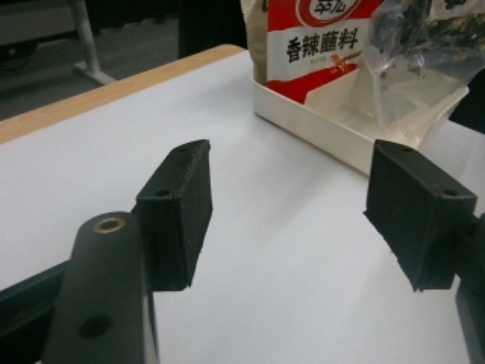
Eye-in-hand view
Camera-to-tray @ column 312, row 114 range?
37.1cm
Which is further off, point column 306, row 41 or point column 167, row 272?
Point column 306, row 41
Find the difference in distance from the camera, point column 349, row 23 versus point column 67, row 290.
32.9cm
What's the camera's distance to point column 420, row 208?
7.7cm
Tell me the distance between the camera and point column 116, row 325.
5.3cm
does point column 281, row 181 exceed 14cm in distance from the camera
Yep
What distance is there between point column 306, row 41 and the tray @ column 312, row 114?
8.9cm
